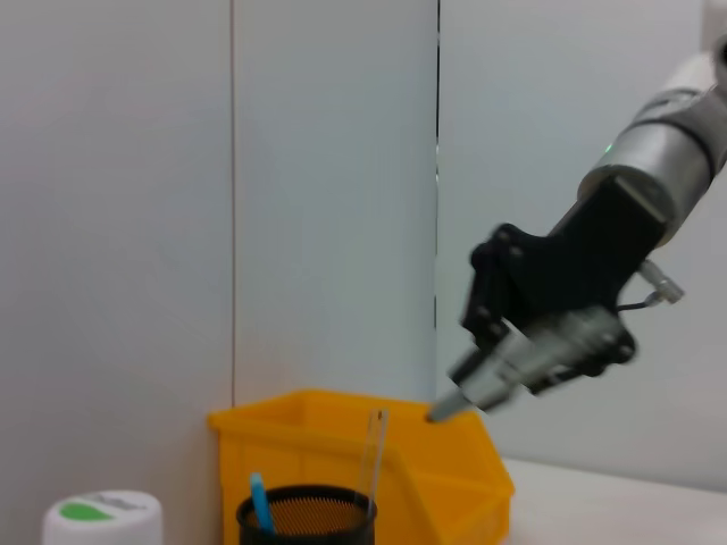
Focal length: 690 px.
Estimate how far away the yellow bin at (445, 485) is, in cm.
56.8
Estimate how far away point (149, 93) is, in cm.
51.6
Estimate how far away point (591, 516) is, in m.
0.691
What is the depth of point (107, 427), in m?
0.488
